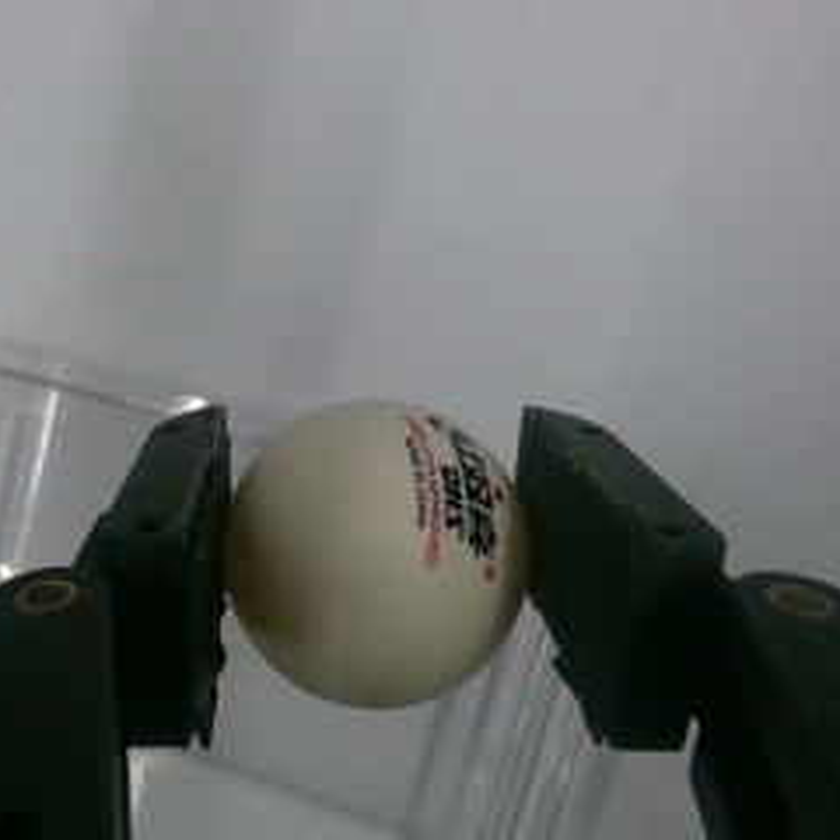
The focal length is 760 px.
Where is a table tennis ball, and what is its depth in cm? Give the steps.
Pixel: (376, 540)
Endpoints: (225, 553), (526, 553)
Span in the image = 526 - 225 = 301 px
True span ≈ 3.3 cm
Depth = focal length × true span / span in the image = 760 × 3.3 / 301 = 8.3 cm
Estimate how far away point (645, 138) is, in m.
0.265
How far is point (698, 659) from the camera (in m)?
0.067
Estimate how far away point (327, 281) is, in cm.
29.7
